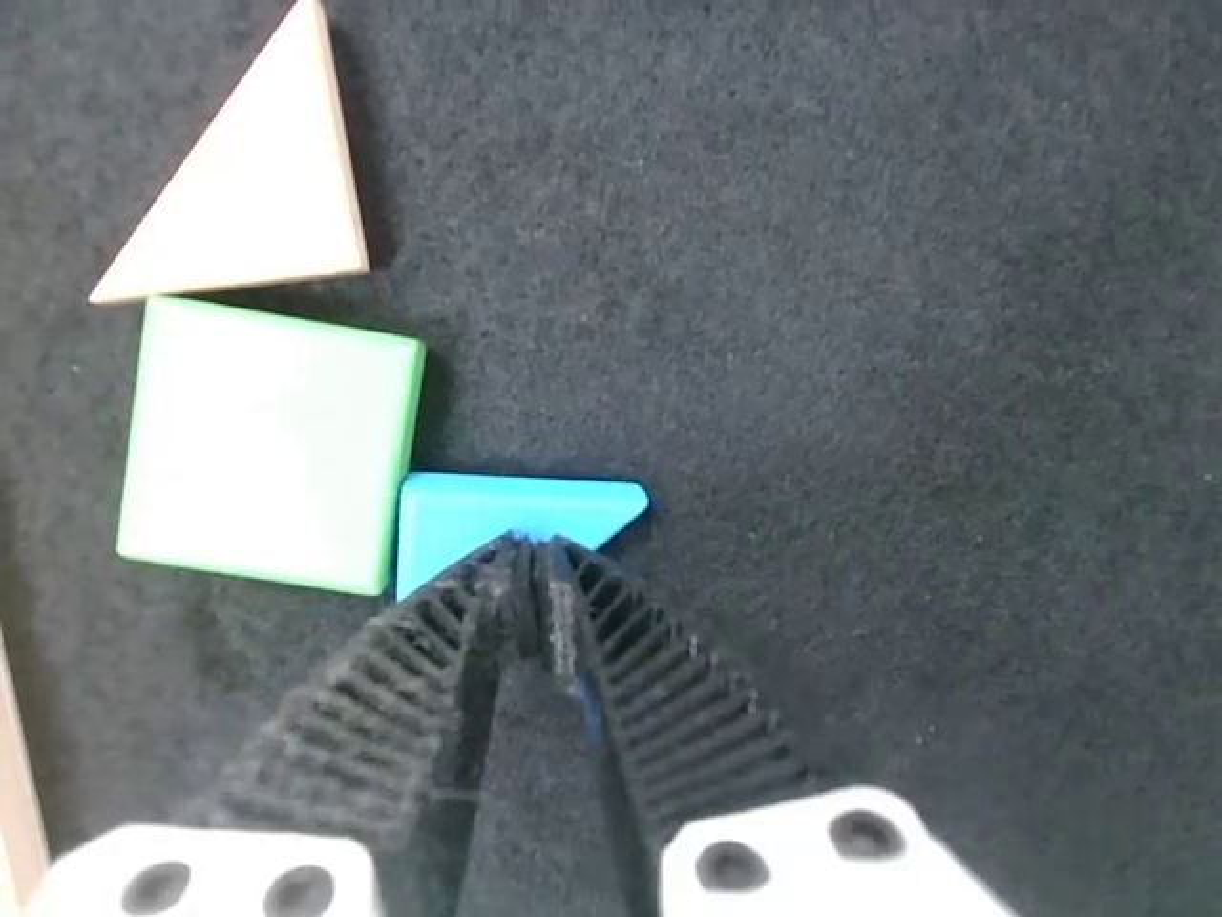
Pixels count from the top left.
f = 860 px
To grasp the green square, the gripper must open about 3.7 centimeters.
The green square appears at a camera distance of 11.8 centimeters.
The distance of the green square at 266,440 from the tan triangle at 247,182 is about 3.5 centimeters.
